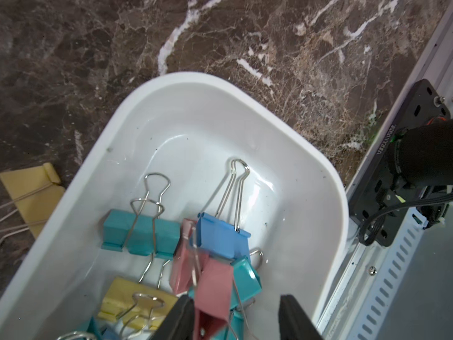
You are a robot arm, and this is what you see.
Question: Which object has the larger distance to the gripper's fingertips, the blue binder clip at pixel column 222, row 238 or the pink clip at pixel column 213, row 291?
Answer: the blue binder clip

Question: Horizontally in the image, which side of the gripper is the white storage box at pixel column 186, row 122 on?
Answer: left

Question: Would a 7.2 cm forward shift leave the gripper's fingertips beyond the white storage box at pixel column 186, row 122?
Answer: no

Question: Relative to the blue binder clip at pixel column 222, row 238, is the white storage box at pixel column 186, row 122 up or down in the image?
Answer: up

